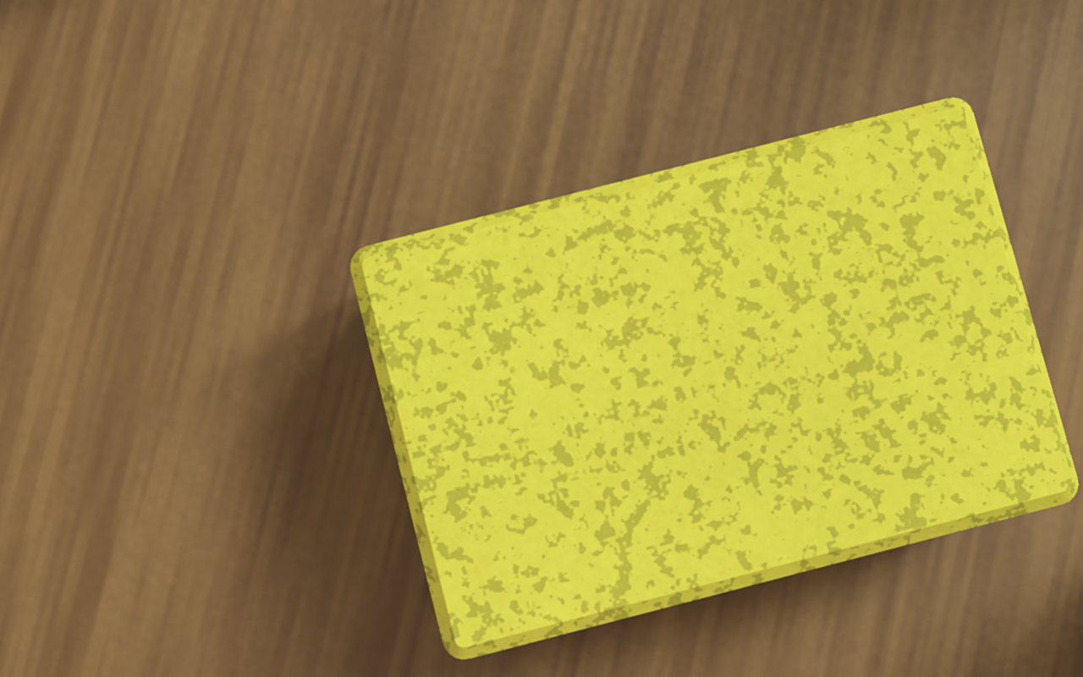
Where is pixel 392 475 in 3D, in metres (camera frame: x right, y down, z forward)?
(-0.026, 0.024, 0.239)

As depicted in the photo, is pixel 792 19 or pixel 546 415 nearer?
pixel 546 415

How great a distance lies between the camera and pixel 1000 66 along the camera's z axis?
24.4 centimetres

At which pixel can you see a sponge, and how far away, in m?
(711, 377), 0.201 m

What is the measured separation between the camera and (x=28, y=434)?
23.9cm

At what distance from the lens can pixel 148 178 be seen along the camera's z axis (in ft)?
0.796

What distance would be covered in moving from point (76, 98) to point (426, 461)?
99 millimetres

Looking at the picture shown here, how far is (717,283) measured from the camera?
0.202 m

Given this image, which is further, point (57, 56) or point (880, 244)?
point (57, 56)

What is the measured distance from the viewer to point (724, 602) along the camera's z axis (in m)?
0.237

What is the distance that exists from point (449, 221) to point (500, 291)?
0.142 ft

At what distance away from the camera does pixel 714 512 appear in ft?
0.655

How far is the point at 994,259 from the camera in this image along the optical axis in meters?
0.202

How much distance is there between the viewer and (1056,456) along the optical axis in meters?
0.200

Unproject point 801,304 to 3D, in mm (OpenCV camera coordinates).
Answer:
(38, -5, 202)

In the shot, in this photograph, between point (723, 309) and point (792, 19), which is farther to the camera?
point (792, 19)

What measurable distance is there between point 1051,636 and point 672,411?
87 millimetres

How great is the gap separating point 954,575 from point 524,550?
0.274ft
